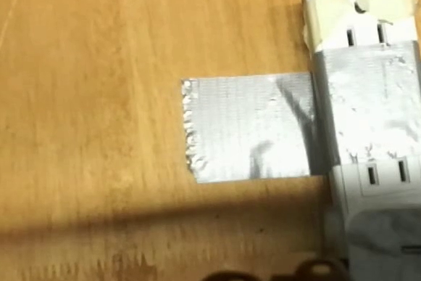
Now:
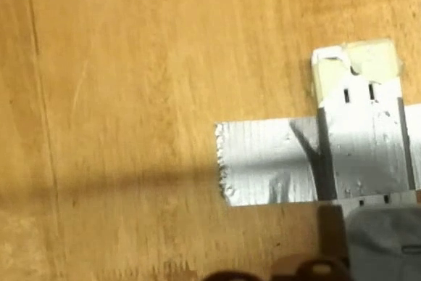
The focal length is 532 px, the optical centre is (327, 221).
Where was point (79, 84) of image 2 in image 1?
[4, 29]
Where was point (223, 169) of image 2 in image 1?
[191, 136]
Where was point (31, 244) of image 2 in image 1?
out of view
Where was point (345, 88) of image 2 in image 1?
[348, 28]
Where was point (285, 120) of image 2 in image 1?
[270, 76]
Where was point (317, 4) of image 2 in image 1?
out of view
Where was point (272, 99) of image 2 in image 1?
[252, 50]
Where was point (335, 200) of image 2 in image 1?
[338, 166]
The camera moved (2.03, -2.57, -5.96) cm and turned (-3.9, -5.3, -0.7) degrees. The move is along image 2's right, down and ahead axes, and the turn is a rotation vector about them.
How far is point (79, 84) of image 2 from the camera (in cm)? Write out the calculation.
Same point in image 1: (4, 29)
Lens distortion: small
Corrected for the turn = (4, 29) rotated by (3.9, 5.3, 0.7) degrees = (63, -6)
Disparity in y = -6 - 84 = -90 px
Pixels from centre = -6 - 221 = -227 px
Depth = (focal length · move down - pixels from centre · move ahead) / disparity = (532 · (-2.57) - (-227) · (-5.96)) / (-90) = (-1367.24 - 1352.92) / (-90) = -2720.16 / (-90) = 30.2 cm
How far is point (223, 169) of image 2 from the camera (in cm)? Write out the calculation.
Same point in image 1: (191, 136)
Lens distortion: small
Corrected for the turn = (191, 136) rotated by (3.9, 5.3, 0.7) degrees = (242, 99)
Disparity in y = 99 - 169 = -70 px
Pixels from centre = 99 - 221 = -122 px
Depth = (focal length · move down - pixels from centre · move ahead) / disparity = (532 · (-2.57) - (-122) · (-5.96)) / (-70) = (-1367.24 - 727.12) / (-70) = -2094.36 / (-70) = 29.9 cm
